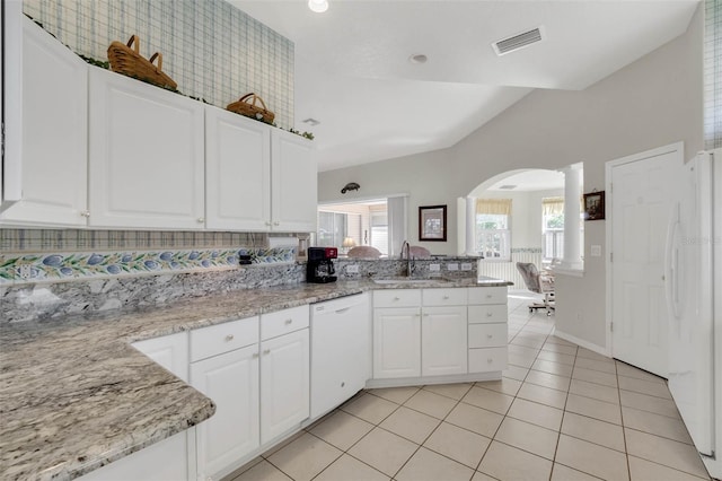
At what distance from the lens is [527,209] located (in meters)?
7.74

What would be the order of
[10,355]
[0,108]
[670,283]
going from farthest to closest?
[670,283]
[10,355]
[0,108]

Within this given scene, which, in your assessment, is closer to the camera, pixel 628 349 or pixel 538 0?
pixel 538 0

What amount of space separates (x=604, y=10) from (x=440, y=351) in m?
2.76

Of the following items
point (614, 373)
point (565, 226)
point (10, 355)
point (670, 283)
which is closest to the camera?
point (10, 355)

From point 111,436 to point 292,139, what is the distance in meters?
2.07

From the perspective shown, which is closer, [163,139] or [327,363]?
[163,139]

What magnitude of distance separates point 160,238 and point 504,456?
94.2 inches

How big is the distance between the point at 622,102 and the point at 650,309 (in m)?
2.01

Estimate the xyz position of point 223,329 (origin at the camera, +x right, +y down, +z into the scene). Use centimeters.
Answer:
(-67, 43, 156)

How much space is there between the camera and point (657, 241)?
2.89 meters

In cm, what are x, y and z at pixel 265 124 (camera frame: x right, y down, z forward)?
(-65, -79, 219)

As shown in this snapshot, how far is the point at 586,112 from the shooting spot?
3.53 meters

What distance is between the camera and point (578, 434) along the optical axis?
2027 mm

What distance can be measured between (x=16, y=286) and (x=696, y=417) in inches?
136

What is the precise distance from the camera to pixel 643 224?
9.88ft

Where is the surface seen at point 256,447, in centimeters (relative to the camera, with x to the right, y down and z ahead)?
(-56, 111, 172)

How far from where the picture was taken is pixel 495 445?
6.30ft

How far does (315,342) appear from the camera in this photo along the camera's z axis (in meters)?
2.06

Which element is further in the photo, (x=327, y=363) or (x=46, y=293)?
(x=327, y=363)

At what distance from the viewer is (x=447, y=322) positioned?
2.67m

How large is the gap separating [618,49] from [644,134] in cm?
80

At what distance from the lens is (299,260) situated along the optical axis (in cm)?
279
